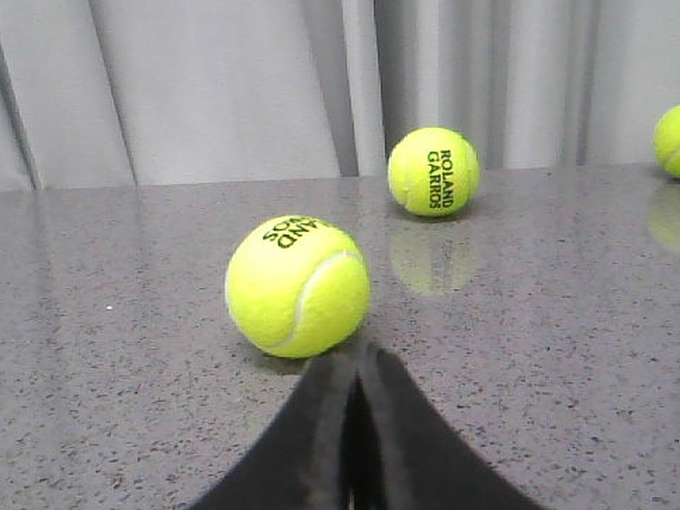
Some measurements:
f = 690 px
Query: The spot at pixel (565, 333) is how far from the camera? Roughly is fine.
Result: roughly 34 centimetres
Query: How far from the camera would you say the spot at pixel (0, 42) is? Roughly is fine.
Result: roughly 60 centimetres
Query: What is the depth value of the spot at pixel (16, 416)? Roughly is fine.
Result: roughly 30 centimetres
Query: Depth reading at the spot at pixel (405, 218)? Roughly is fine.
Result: roughly 52 centimetres
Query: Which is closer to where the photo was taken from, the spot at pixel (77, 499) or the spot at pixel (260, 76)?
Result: the spot at pixel (77, 499)
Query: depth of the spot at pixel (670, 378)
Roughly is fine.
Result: roughly 30 centimetres
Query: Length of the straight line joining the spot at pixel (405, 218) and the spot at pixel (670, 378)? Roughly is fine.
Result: roughly 26 centimetres
